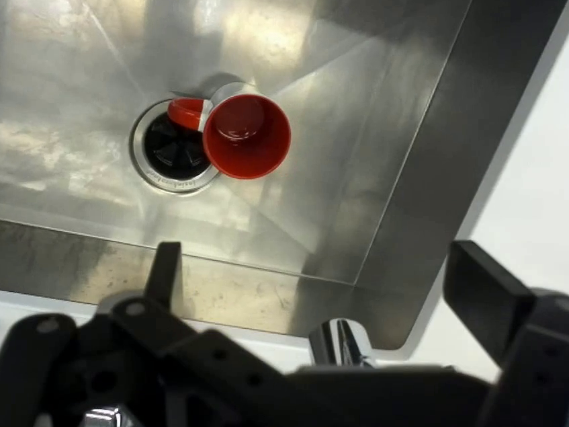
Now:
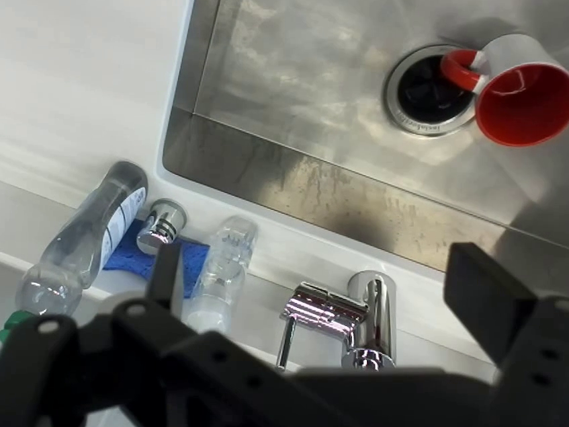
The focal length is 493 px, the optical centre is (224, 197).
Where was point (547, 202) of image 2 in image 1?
[310, 241]
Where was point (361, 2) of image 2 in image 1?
[84, 63]
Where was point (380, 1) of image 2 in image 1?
[103, 61]
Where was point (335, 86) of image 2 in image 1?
[78, 152]
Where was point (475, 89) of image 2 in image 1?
[200, 128]
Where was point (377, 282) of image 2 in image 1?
hidden
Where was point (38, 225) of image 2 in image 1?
out of view
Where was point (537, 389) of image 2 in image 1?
on the gripper
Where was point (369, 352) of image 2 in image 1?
out of view
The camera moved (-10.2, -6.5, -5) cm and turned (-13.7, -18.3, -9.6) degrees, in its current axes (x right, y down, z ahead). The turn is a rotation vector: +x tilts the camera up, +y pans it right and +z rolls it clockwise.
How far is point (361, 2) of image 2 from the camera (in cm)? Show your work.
Same point in image 1: (84, 63)
Lens distortion: small
Without the rotation = (84, 63) rotated by (13.7, 18.3, 9.6) degrees = (275, -79)
Shift in x = 275 - 361 = -86 px
Pixels from centre = 275 - 224 = 51 px
Depth = (focal length * move right - pixels from centre * move ahead) / shift = (493 * (-10.2) - 51 * (-5)) / (-86) = (-5028.6 - (-255)) / (-86) = -4773.6 / (-86) = 55.5 cm
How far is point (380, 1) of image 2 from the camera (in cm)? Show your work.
Same point in image 1: (103, 61)
Lens distortion: small
Without the rotation = (103, 61) rotated by (13.7, 18.3, 9.6) degrees = (296, -81)
Shift in x = 296 - 380 = -84 px
Pixels from centre = 296 - 224 = 72 px
Depth = (focal length * move right - pixels from centre * move ahead) / shift = (493 * (-10.2) - 72 * (-5)) / (-84) = (-5028.6 - (-360)) / (-84) = -4668.6 / (-84) = 55.6 cm
